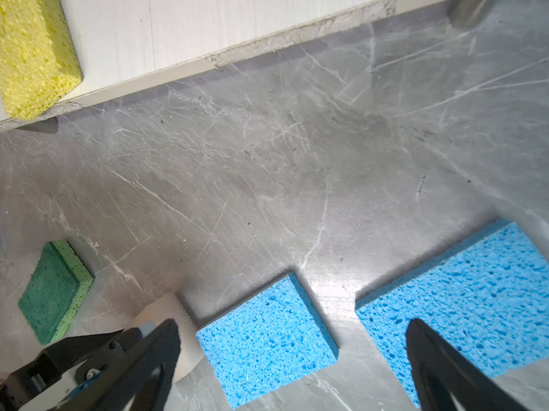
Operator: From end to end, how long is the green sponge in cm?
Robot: ~12.2 cm
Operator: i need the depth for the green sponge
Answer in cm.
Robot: ~28.7 cm
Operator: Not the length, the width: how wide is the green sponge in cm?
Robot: ~7.8 cm
